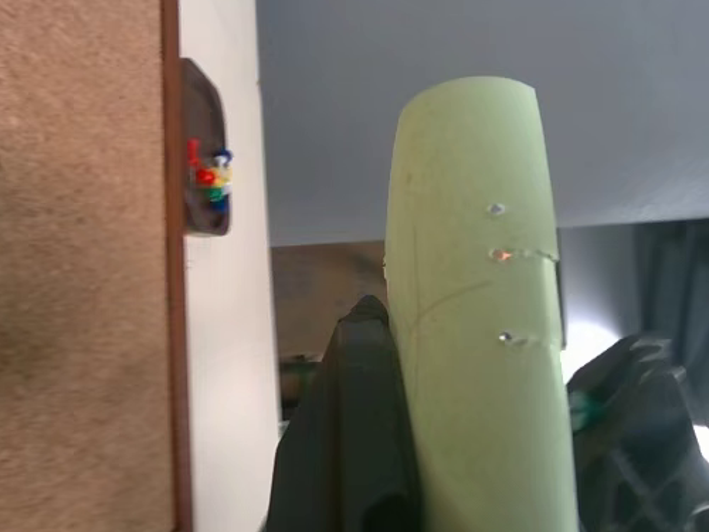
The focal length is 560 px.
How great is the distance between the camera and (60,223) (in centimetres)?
14.8

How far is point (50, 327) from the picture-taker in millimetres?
140

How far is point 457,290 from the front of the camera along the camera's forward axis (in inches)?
2.45

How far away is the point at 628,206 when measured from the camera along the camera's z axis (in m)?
0.737

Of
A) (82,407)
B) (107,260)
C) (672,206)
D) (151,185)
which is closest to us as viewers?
(82,407)

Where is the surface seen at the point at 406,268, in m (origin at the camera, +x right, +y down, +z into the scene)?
(0.006, 0.000, 0.068)

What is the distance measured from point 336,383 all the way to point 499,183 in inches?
1.21

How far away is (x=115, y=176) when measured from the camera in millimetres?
183

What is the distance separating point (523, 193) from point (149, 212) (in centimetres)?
17.7

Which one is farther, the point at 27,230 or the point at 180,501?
the point at 180,501

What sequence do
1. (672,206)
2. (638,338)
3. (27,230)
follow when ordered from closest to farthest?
(638,338), (27,230), (672,206)

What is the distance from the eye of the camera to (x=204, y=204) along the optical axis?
0.988 ft

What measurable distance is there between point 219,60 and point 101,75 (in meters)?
0.248

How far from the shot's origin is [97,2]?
0.177 metres

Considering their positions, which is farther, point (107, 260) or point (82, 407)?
point (107, 260)

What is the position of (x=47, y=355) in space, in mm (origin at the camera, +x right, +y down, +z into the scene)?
(-77, 23, 138)

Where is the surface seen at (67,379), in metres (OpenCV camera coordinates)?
(-0.077, 0.030, 0.146)

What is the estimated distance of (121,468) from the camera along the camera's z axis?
17.4 cm

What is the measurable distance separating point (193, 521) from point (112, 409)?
3.38 inches

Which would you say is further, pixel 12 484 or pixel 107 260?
pixel 107 260

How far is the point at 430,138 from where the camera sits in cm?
6.6
